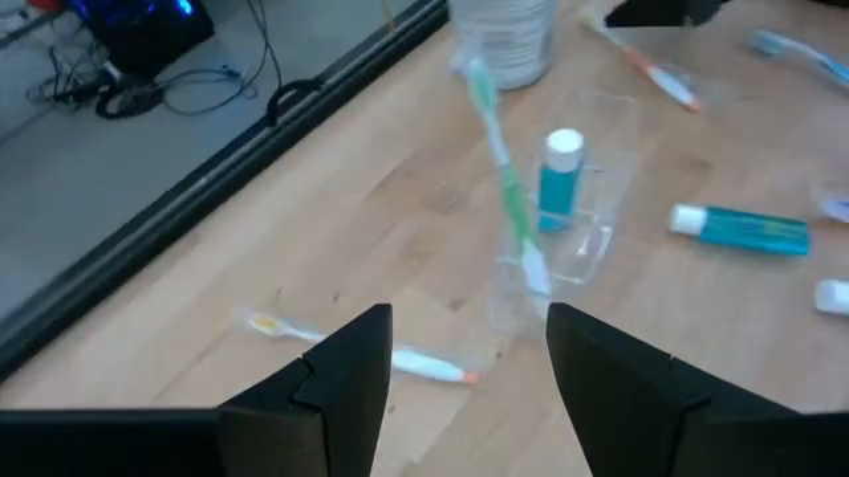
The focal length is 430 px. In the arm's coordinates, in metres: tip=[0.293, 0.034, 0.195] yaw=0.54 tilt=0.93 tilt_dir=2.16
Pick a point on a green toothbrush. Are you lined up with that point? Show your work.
Green toothbrush: at (515, 204)
Going straight down, the gripper lands at: (463, 443)
Gap right in the image ≈ 0.036 m
Gap up in the image ≈ 0.125 m
Image right, in the arm's axes = (cos(yaw), sin(yaw)) = (cos(0.54), sin(0.54)) = (0.858, 0.514)
Image up, in the arm's axes = (-sin(yaw), cos(yaw)) = (-0.514, 0.858)
Move = gap right × image right + gap up × image up = 0.036 × (0.858, 0.514) + 0.125 × (-0.514, 0.858) = (-0.033, 0.126) m
New position = tip + move = (0.293, 0.034) + (-0.033, 0.126) = (0.260, 0.160) m
Distance to move = √((-0.033)² + 0.126²) = 0.130 m
Lined up (within 0.02 m)? 0.130 ≥ 0.02, so no
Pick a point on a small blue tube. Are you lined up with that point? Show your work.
Small blue tube: at (560, 175)
Going straight down, the gripper lands at: (463, 443)
Gap right in the image ≈ 0.073 m
Gap up in the image ≈ 0.159 m
Image right, in the arm's axes = (cos(yaw), sin(yaw)) = (cos(0.54), sin(0.54)) = (0.858, 0.514)
Image up, in the arm's axes = (-sin(yaw), cos(yaw)) = (-0.514, 0.858)
Move = gap right × image right + gap up × image up = 0.073 × (0.858, 0.514) + 0.159 × (-0.514, 0.858) = (-0.019, 0.174) m
New position = tip + move = (0.293, 0.034) + (-0.019, 0.174) = (0.274, 0.208) m
Distance to move = √((-0.019)² + 0.174²) = 0.175 m
Lined up (within 0.02 m)? 0.175 ≥ 0.02, so no
